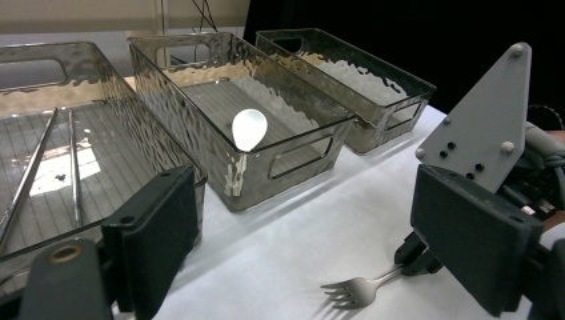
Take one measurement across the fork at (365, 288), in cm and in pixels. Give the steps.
Actual size ≈ 1.9 cm
Endpoints: (362, 278), (369, 302)
Size in pixels = √((369 − 362)² + (302 − 278)²) = 25 px
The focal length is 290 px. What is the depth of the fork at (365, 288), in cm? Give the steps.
Distance from the camera = focal length × actual size / size in pixels = 290 × 1.9 / 25 = 22.0 cm
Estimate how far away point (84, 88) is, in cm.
34.8
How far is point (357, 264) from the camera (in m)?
0.26
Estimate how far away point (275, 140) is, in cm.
37.6
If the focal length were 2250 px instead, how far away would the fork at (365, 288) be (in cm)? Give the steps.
Distance from the camera = focal length × actual size / size in pixels = 2250 × 1.9 / 25 = 171.0 cm
